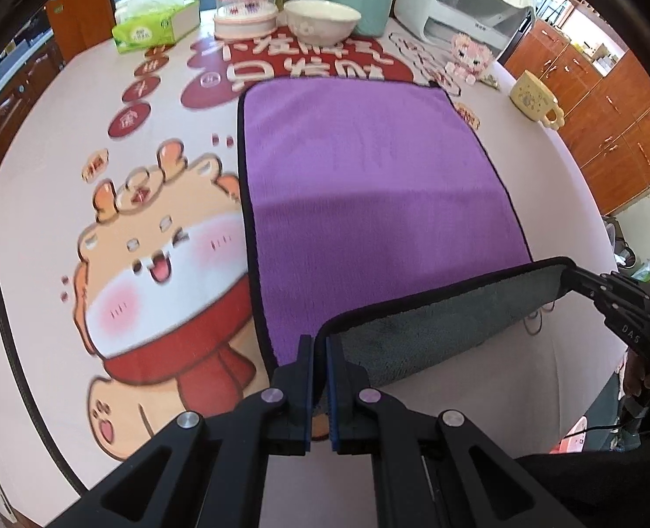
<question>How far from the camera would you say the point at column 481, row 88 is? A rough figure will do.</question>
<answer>37 cm, roughly.</answer>
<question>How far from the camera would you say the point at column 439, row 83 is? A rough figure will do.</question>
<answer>33 cm, roughly.</answer>
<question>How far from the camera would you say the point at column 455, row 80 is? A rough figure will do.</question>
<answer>35 cm, roughly.</answer>
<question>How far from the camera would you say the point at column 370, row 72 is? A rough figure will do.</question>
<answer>30 cm, roughly.</answer>
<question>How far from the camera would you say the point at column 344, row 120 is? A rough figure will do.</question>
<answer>24 cm, roughly.</answer>
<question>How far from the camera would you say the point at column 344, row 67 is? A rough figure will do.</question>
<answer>29 cm, roughly.</answer>
